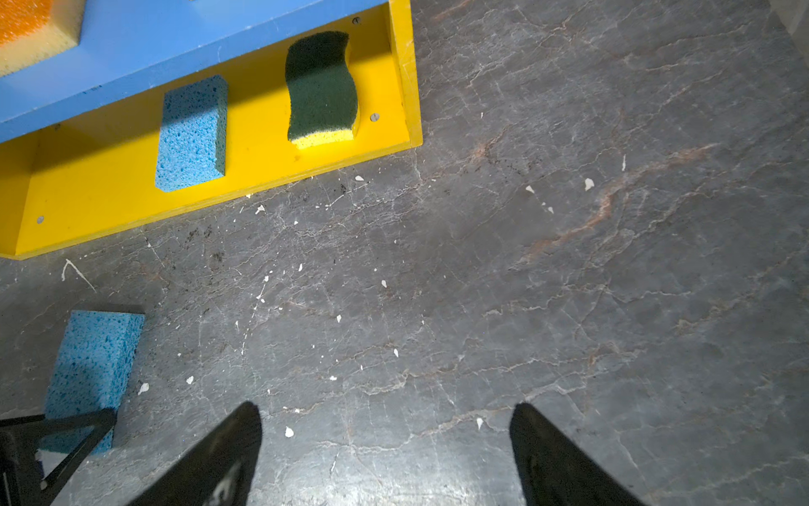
If the camera turned toward the blue board at (147,43) and badly overshot, from which edge of the view would the blue board at (147,43) leave, left or right?
=> Right.
If the green sponge at (321,87) were moved halfway toward the light blue sponge at (195,104), would it then be left of the light blue sponge at (195,104) in the camera's view?
=> No.
Which side border of the image, right or left, has more space between it and the light blue sponge at (195,104)?
=> Right.
